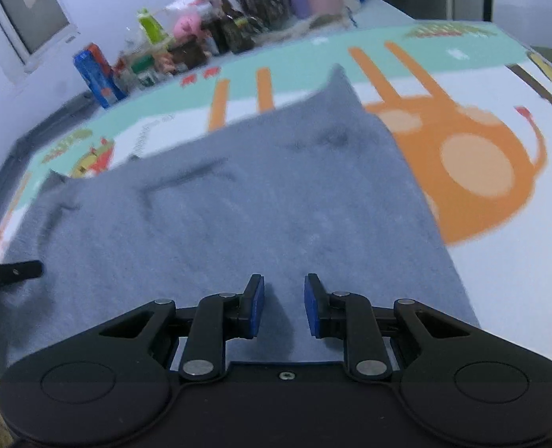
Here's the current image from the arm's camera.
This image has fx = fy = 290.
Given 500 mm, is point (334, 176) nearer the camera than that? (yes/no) yes
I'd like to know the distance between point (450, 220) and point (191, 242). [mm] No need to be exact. roughly 199 mm
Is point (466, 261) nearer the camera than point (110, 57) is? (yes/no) yes
